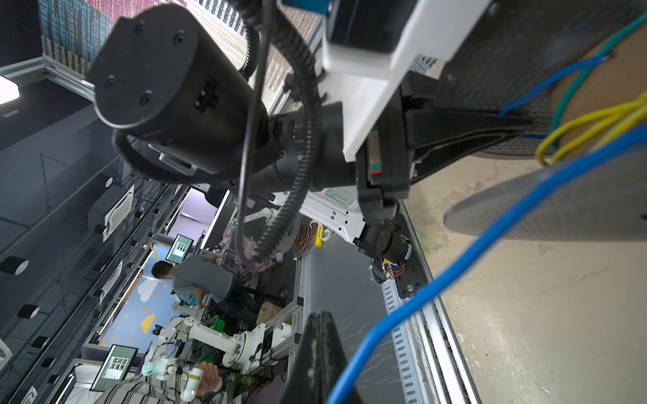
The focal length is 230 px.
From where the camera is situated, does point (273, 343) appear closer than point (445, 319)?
No

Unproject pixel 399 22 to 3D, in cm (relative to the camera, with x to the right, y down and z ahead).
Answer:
(2.5, -5.3, 7.3)

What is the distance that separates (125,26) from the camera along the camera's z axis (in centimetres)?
11.9

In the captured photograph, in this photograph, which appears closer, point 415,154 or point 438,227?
point 415,154

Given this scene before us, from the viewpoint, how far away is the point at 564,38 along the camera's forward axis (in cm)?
8.7

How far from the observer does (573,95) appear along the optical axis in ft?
0.35

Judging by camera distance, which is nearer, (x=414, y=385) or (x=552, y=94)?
(x=552, y=94)

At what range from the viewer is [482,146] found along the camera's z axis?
148 millimetres

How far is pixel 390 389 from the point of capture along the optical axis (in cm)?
43.9

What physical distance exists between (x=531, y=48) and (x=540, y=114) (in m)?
0.05

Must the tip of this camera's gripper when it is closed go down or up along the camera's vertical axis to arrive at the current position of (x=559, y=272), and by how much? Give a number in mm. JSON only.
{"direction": "down", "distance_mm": 43}

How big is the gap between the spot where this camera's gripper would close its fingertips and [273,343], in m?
0.98

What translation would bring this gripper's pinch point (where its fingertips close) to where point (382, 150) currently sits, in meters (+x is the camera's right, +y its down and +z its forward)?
(0.035, -0.076, 0.031)

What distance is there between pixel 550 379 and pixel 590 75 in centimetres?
34.9

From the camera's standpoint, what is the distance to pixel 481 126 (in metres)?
0.13

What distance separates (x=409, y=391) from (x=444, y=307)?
0.505 feet

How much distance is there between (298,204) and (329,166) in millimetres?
33

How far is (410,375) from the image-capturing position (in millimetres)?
418

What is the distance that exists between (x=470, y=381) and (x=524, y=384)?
0.231 ft

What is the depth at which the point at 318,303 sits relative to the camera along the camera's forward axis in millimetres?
762

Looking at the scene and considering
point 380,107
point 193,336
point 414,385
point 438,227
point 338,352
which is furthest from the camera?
point 193,336

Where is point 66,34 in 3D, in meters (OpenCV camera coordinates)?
(-0.610, -0.371, 0.547)

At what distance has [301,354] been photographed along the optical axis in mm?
71

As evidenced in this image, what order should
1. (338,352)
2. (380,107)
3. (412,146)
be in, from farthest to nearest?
(412,146) → (380,107) → (338,352)

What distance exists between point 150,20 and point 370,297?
0.60 m

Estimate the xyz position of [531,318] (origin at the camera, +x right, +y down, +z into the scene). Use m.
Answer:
(0.291, 0.154, 0.313)

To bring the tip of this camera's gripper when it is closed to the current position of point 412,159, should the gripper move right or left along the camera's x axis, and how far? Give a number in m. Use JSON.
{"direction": "right", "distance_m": 0.056}
